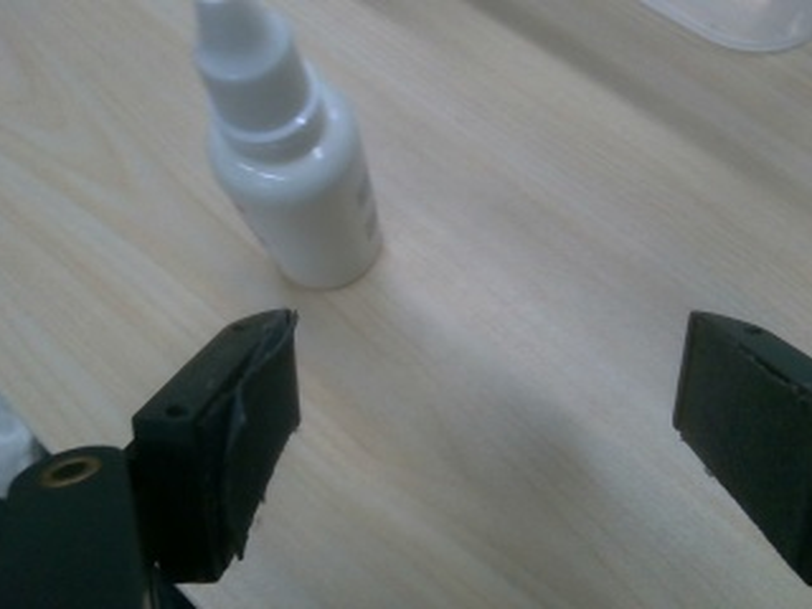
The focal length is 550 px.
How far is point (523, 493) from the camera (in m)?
0.133
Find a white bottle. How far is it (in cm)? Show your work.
Pixel: (285, 143)
Opposite edges: (212, 156), (353, 124)
Span in pixels = √((353 − 212)² + (156 − 124)²) = 145 px
True span ≈ 2.7 cm
Depth = focal length × true span / span in pixels = 550 × 2.7 / 145 = 10.2 cm
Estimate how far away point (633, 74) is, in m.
0.166
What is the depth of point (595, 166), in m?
0.158
